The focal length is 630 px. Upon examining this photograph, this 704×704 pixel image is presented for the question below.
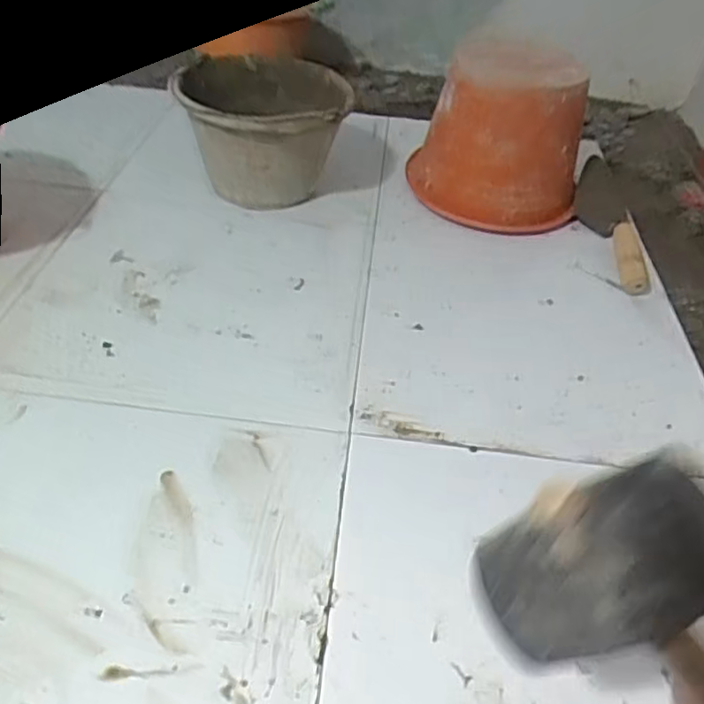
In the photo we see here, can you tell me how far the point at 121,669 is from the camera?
454 mm

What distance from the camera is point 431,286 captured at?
2.738ft

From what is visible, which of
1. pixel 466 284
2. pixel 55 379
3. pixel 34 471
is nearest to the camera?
pixel 34 471

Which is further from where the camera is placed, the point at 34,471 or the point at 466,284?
the point at 466,284

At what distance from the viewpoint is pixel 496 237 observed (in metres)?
0.96

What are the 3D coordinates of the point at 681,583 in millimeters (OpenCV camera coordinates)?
(131, 92, 252)

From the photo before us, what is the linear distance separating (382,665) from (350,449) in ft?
0.68

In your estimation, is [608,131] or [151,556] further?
[608,131]

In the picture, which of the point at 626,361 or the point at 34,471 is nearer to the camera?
the point at 34,471

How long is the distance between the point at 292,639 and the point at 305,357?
32.5 centimetres

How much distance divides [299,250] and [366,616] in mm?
512

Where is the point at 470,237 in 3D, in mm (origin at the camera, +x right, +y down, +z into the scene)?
(177, -170, 942)

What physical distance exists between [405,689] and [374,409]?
0.905ft

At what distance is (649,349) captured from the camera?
0.78m

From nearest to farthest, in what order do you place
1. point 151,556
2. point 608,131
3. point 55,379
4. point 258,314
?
point 151,556 < point 55,379 < point 258,314 < point 608,131

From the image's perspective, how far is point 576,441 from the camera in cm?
65.4

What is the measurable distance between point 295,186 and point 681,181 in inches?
36.24

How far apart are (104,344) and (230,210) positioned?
32.0cm

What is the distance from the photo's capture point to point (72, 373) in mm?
671

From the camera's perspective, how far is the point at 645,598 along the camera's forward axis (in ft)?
0.84

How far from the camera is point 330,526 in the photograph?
550 mm

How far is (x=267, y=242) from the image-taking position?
87.7cm

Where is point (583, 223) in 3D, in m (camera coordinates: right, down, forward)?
(0.372, -0.207, 1.019)
